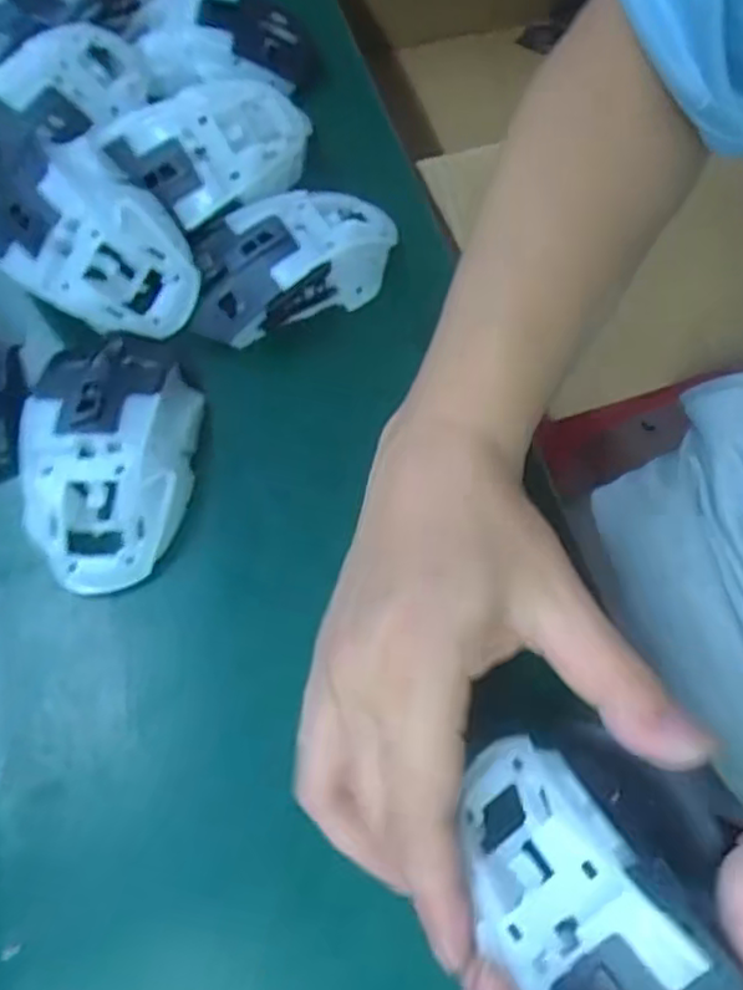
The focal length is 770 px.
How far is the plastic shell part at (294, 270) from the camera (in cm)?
39.3
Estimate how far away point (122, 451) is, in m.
0.320
